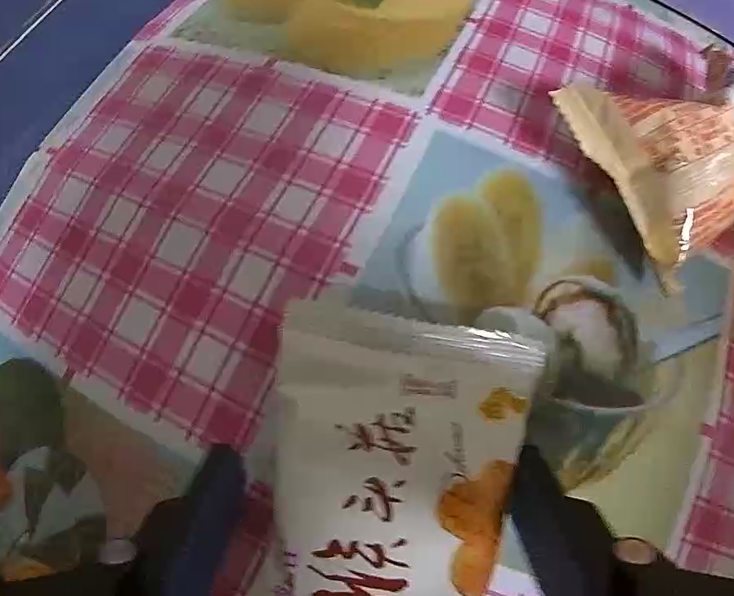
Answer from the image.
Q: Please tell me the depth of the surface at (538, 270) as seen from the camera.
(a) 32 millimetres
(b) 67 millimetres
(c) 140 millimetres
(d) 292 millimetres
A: (c)
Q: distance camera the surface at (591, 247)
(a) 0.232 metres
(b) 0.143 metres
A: (b)
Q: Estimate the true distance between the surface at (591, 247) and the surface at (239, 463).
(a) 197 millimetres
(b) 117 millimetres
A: (b)
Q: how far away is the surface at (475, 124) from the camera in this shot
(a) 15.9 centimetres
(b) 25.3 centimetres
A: (a)
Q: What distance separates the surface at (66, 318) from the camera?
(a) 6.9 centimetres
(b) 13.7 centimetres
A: (b)
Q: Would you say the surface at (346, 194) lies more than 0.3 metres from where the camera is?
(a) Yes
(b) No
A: (b)
